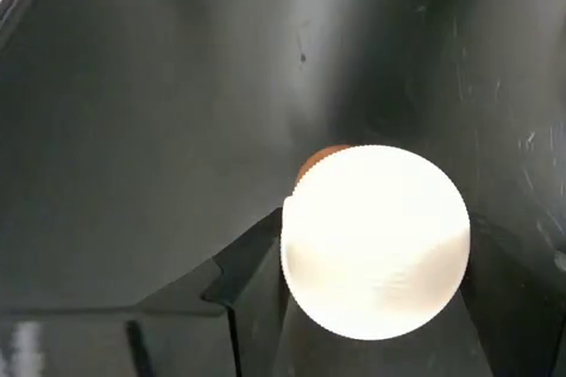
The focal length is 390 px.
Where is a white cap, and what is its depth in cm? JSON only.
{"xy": [375, 228], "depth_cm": 8.6}
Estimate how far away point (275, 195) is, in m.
0.23
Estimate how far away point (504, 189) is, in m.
0.25
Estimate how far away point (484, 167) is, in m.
0.25
